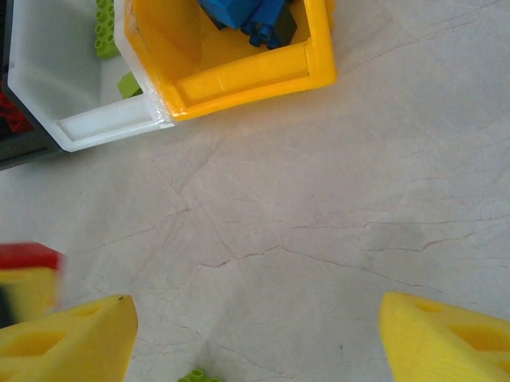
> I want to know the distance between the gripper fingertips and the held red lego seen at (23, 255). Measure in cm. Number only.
14.8
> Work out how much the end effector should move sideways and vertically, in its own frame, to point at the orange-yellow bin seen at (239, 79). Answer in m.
left 0.010 and up 0.048
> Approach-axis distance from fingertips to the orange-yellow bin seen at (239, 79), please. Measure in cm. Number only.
14.9
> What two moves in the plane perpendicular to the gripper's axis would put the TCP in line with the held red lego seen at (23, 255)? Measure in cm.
left 12.7 and down 3.4
